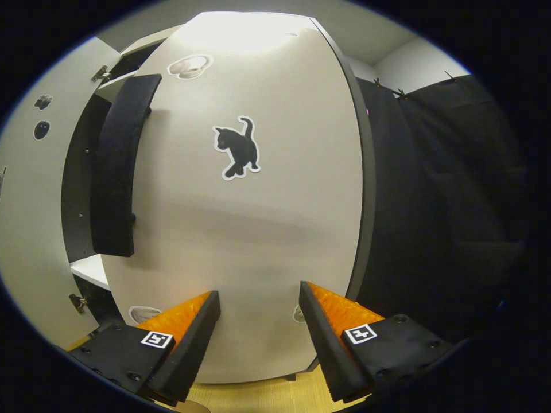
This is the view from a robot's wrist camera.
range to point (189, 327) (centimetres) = 7.6
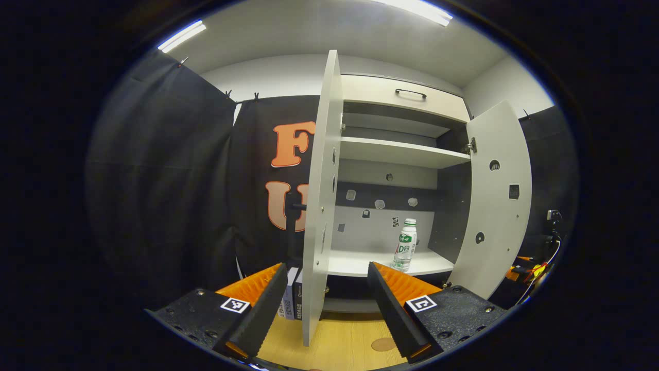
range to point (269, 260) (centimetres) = 90.3
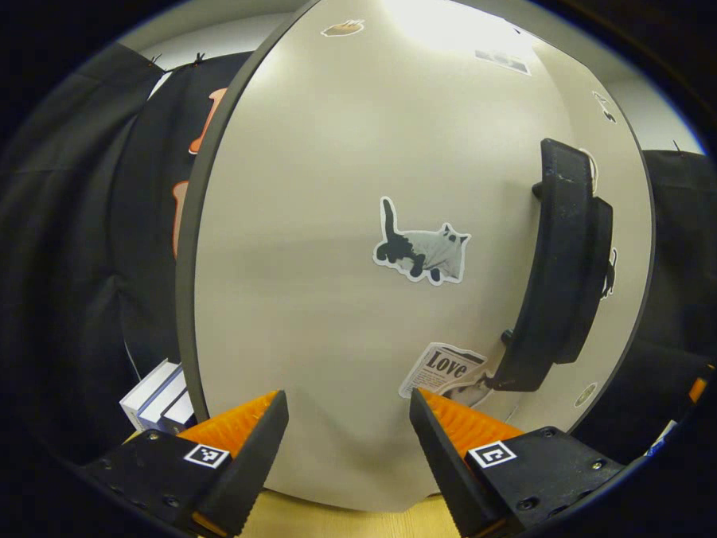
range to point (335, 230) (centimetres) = 15.6
